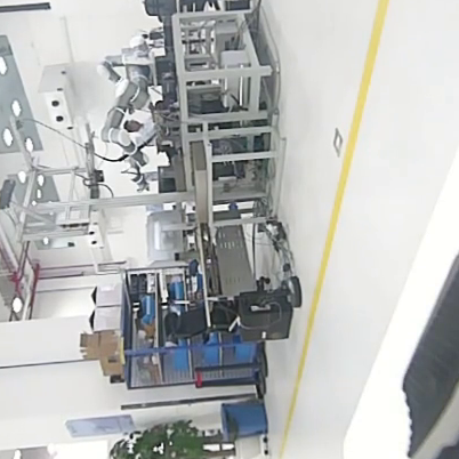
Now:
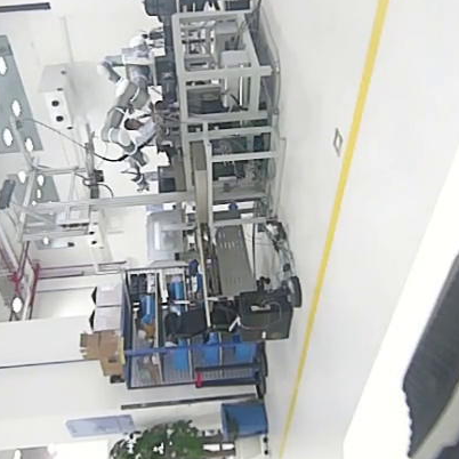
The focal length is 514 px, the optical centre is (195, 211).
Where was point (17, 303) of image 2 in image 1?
[17, 303]
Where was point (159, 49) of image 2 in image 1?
[159, 49]
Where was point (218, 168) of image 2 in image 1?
[218, 168]
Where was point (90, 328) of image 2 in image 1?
[90, 328]
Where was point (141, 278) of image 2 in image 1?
[140, 278]
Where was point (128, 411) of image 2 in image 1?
[128, 411]
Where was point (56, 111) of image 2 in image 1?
[56, 111]
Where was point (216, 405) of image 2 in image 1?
[216, 405]
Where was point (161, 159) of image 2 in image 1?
[161, 159]
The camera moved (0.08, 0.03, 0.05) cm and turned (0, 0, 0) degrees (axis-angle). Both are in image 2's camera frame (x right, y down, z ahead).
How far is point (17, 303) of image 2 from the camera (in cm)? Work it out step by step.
Same point in image 1: (17, 303)
Lens distortion: small
Without the rotation = (17, 303) rotated by (0, 0, 0) degrees = (17, 303)
Disparity in x = 17 - 17 = 0 px, too small to triangulate
Depth: about 711.4 cm
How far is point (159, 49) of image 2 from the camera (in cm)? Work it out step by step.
Same point in image 1: (159, 49)
Lens distortion: small
Without the rotation = (159, 49) rotated by (0, 0, 0) degrees = (159, 49)
Disparity in x = 159 - 159 = 0 px, too small to triangulate
Depth: about 450.8 cm
